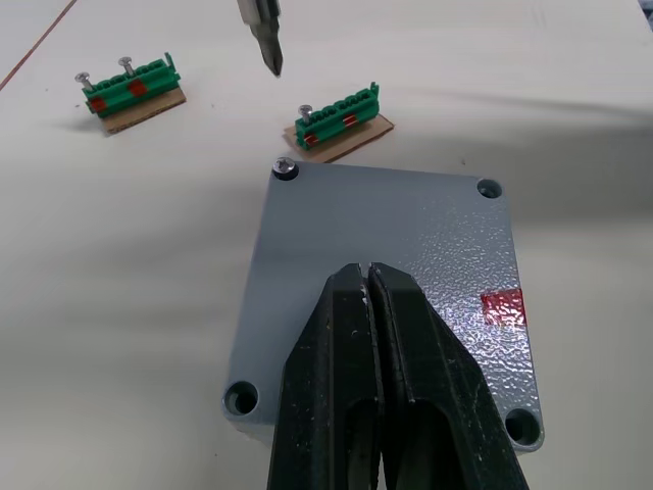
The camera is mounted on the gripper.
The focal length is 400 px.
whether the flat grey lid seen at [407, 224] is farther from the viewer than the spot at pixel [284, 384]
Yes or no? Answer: yes
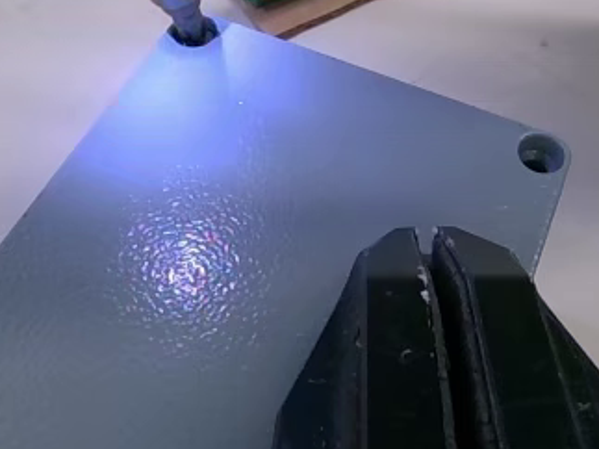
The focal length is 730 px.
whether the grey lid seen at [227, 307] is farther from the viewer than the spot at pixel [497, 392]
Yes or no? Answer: yes
